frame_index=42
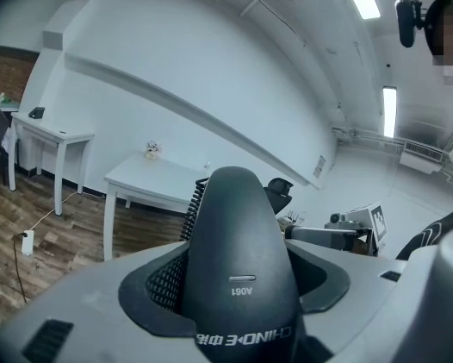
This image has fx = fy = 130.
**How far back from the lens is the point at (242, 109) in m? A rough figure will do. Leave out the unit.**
1.5

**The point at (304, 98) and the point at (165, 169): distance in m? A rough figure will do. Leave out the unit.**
2.6

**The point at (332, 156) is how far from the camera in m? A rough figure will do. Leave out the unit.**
3.0

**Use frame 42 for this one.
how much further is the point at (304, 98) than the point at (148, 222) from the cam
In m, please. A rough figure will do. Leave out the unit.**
0.5

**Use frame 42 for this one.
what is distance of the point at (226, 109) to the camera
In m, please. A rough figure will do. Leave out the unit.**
1.4

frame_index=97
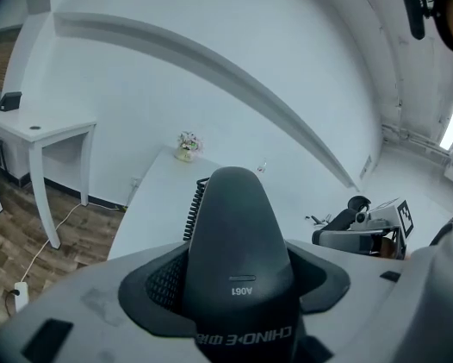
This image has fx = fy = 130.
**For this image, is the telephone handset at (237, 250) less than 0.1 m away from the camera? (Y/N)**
Y.

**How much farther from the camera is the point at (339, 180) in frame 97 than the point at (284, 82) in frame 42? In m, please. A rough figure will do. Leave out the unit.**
0.3

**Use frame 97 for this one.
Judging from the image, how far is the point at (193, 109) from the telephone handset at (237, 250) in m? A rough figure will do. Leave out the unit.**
1.0

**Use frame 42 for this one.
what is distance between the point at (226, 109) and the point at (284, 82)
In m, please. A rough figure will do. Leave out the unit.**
1.2

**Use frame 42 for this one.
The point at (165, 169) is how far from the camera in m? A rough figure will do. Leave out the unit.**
1.1

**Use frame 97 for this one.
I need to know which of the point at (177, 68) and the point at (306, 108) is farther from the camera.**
point at (306, 108)

